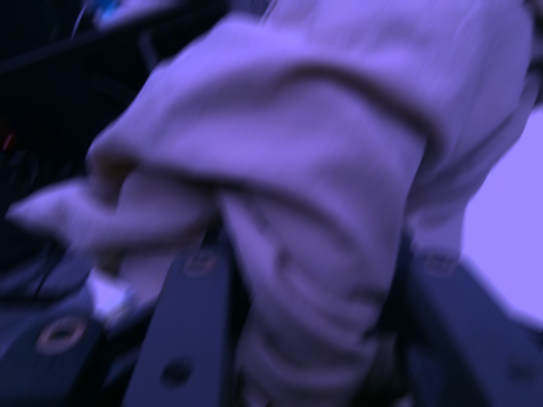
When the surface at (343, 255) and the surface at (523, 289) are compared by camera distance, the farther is the surface at (523, 289).
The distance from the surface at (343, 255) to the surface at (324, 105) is 1.2 inches.
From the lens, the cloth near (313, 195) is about 2.9 inches away.
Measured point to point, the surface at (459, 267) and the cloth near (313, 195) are 1.3 inches apart.
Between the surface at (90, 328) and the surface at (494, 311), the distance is 2.7 inches.
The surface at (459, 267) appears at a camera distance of 2.9 inches.
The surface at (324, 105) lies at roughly 3.0 inches from the camera.
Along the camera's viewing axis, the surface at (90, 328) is 2.4 inches out.
